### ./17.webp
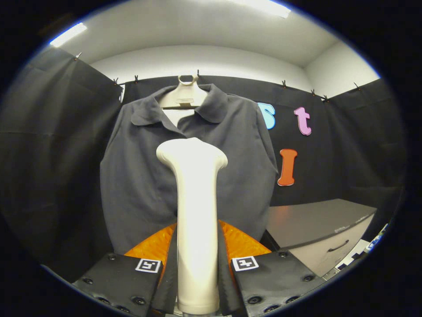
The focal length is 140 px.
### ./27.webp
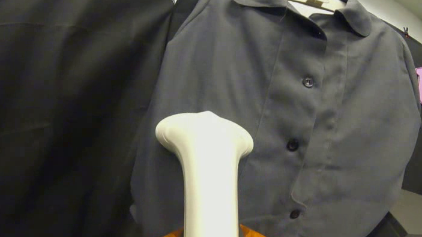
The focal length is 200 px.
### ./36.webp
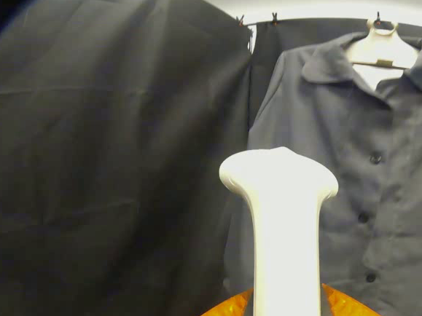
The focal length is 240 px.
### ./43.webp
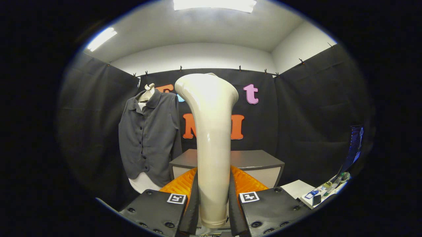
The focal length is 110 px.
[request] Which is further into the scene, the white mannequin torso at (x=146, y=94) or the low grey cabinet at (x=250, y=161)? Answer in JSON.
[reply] {"value": "white mannequin torso"}
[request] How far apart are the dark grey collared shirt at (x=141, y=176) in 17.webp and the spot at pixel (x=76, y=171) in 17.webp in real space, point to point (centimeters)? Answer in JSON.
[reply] {"value_cm": 65.9}
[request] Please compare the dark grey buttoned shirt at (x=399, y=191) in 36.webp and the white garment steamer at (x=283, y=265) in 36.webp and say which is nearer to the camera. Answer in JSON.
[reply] {"value": "white garment steamer"}
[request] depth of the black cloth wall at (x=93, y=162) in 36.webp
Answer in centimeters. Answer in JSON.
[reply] {"value_cm": 66.4}
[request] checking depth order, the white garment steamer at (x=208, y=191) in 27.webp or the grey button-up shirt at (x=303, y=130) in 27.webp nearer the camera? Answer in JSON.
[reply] {"value": "white garment steamer"}
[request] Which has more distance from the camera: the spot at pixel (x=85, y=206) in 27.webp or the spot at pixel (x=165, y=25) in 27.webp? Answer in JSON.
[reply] {"value": "spot at pixel (x=165, y=25) in 27.webp"}
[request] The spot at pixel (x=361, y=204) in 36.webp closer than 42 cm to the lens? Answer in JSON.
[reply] {"value": true}
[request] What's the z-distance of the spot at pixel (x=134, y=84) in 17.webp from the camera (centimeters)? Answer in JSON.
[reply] {"value_cm": 111.6}
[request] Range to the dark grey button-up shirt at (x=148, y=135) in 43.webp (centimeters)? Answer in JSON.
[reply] {"value_cm": 54.7}
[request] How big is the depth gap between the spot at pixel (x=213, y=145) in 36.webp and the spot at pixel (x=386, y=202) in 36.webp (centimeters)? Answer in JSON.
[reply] {"value_cm": 82.9}
